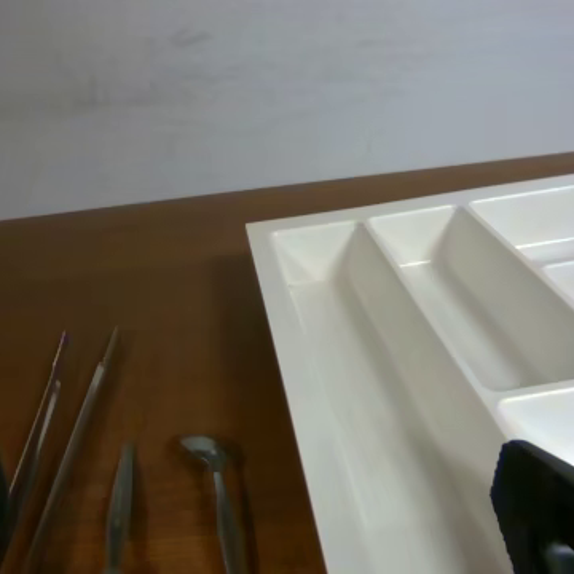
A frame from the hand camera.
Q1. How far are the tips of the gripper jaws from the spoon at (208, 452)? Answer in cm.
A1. Around 21.1 centimeters, I'd say.

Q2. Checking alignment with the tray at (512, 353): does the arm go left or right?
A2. My answer: right.

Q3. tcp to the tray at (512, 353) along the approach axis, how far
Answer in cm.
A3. About 21.7 centimeters along the axis.

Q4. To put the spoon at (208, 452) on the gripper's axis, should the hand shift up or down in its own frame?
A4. The gripper should go down.

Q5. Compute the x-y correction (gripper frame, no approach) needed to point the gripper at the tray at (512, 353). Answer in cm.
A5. It's 17.1 centimeters to the right and 11.6 centimeters down.

